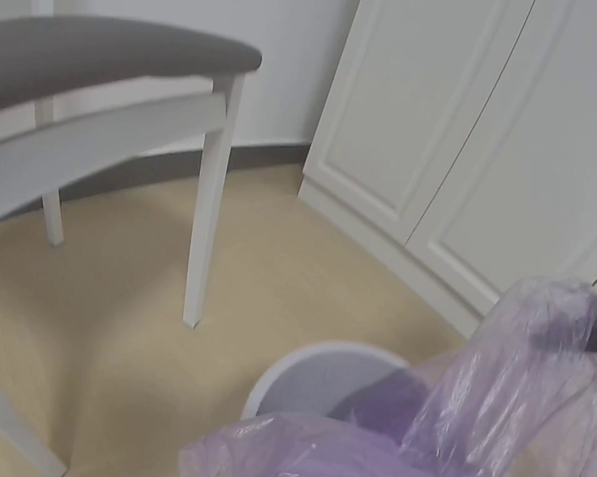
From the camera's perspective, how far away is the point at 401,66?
77.8cm

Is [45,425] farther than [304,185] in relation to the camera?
No

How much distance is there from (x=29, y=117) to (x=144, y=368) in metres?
0.606

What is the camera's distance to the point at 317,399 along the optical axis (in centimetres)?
33.0

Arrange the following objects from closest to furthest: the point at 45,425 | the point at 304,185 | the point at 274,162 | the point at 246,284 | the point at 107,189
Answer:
the point at 45,425, the point at 246,284, the point at 107,189, the point at 304,185, the point at 274,162

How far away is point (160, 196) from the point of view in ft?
2.849

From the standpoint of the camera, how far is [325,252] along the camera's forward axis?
89.3 cm

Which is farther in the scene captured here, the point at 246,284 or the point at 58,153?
the point at 246,284

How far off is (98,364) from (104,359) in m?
0.013

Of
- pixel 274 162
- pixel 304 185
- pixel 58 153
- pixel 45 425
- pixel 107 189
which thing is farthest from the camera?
pixel 274 162

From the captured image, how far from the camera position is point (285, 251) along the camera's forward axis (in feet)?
2.734

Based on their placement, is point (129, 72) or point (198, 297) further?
point (198, 297)

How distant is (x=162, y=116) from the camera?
258 millimetres

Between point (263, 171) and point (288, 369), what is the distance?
102.0 cm

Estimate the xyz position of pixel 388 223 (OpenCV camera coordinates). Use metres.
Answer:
(0.243, -0.045, 0.895)

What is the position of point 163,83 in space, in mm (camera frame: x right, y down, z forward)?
(-326, -414, 781)

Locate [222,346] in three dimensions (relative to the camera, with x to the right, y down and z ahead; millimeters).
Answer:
(-131, 186, 532)

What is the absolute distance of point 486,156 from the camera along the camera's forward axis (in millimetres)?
693

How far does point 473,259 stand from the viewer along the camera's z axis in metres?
0.754

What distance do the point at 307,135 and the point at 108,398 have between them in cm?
116.9

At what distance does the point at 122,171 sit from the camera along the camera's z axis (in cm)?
81.5

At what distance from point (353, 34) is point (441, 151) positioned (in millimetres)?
387

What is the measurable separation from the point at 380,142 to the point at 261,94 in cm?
42.1
